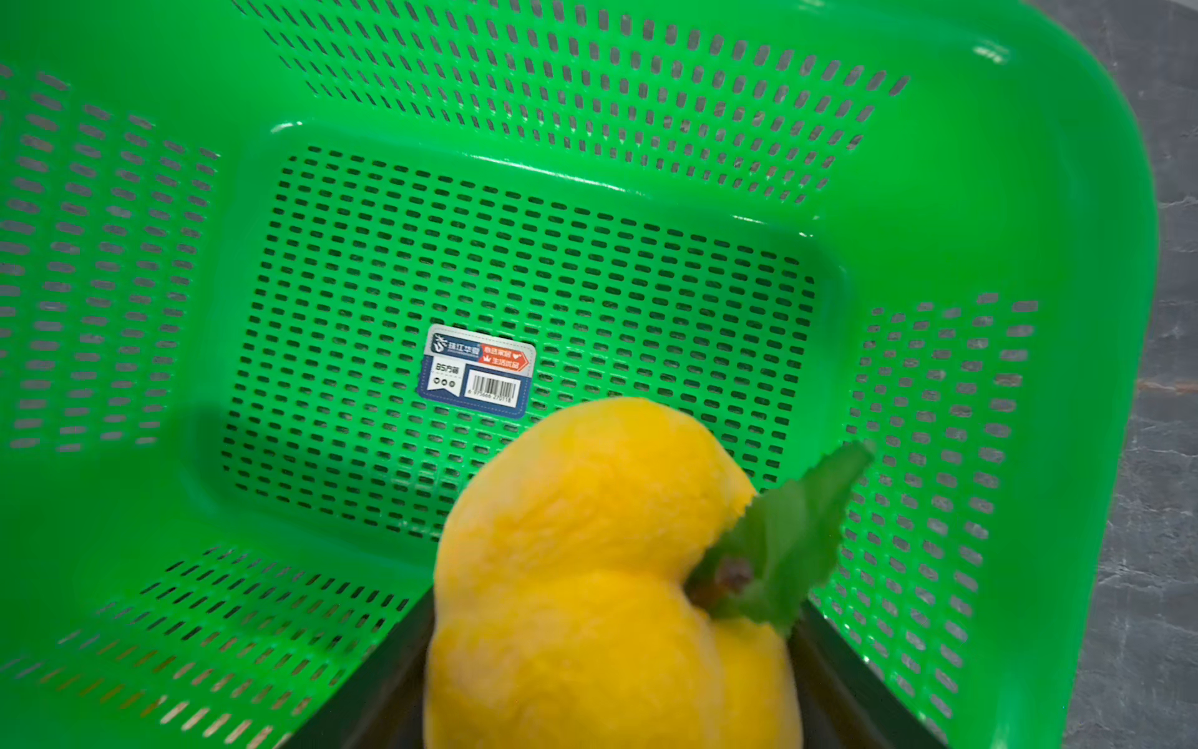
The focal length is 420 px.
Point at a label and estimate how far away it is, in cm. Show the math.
Position in the image: (476, 372)
Edge pixels: (423, 359), (530, 384)
Apparent size = sqrt((530 - 423)^2 + (384 - 359)^2) = 110 px
Real size ≈ 5.6 cm
Distance from the camera = focal length * real size / apparent size = 420 * 5.6 / 110 = 21.4 cm
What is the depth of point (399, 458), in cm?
21.1
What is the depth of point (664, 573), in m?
0.072
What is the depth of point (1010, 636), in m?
0.118
